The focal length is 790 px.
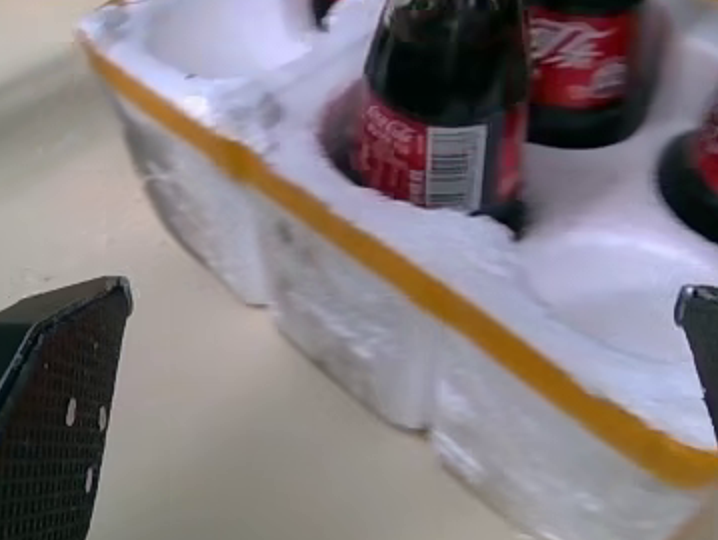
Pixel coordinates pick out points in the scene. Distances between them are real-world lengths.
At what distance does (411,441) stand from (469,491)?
1.02 inches

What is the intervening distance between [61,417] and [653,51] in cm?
24.4

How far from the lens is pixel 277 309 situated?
0.911 ft

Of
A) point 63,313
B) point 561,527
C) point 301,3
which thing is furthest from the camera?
point 301,3

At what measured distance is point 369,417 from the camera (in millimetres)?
290

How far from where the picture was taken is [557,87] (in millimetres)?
258

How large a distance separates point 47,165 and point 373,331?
229 mm

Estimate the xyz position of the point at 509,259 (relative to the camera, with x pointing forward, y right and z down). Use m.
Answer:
(0.201, 0.037, -0.003)

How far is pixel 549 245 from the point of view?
0.253 meters

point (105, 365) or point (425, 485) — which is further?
point (425, 485)

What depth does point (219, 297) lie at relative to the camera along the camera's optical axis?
325mm

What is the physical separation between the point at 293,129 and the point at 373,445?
11.8cm

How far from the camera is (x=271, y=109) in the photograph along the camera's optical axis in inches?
9.33

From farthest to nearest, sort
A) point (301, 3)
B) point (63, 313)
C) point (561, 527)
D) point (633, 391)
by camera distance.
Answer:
point (301, 3), point (561, 527), point (633, 391), point (63, 313)

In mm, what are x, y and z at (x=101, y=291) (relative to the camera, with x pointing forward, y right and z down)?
(90, -30, 2)

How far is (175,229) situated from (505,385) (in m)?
0.166

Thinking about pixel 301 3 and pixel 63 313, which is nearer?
pixel 63 313

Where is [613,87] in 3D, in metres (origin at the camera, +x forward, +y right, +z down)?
(0.259, 0.081, -0.059)

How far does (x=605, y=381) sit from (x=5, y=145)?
0.335 meters

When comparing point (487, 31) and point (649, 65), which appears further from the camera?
point (649, 65)

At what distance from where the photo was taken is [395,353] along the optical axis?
0.778ft

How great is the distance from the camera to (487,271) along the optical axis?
0.647ft

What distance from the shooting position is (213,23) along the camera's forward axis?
31.3cm
